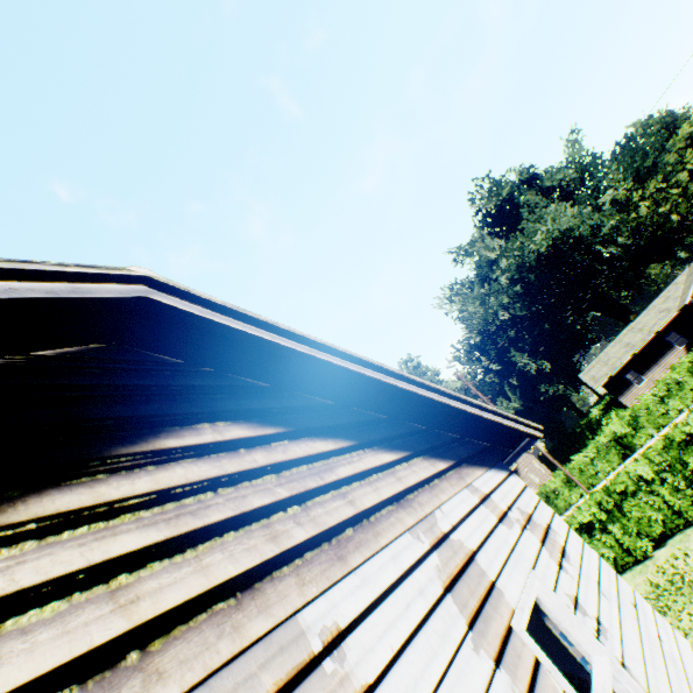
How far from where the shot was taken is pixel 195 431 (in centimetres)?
252

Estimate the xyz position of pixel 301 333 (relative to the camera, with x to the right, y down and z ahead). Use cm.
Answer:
(-42, -12, 342)

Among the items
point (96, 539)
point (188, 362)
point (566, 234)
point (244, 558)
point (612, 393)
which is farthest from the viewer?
point (566, 234)

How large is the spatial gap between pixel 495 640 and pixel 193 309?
3.20m

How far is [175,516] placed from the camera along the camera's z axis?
1964 millimetres

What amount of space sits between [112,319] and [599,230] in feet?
198

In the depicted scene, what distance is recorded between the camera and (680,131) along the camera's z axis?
5102 centimetres

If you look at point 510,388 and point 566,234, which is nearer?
point 566,234

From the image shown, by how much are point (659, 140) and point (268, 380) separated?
68121 millimetres

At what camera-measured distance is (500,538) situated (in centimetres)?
389

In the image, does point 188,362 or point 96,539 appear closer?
point 96,539

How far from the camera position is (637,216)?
4827 cm

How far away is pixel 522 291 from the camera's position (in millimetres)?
55224

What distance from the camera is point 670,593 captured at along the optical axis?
9564mm

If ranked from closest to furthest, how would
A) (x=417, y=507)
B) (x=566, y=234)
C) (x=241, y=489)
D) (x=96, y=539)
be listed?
(x=96, y=539)
(x=241, y=489)
(x=417, y=507)
(x=566, y=234)

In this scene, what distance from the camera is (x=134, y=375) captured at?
260cm

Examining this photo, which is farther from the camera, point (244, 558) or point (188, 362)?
point (188, 362)

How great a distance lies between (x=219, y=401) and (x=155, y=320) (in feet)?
2.55

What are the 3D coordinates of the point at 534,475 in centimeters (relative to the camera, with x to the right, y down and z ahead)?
(1989, 1379, 4046)

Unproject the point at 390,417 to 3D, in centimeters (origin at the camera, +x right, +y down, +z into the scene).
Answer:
(54, 89, 470)

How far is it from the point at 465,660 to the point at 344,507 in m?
1.16

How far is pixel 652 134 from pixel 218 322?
2613 inches

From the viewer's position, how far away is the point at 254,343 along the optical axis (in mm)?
3085
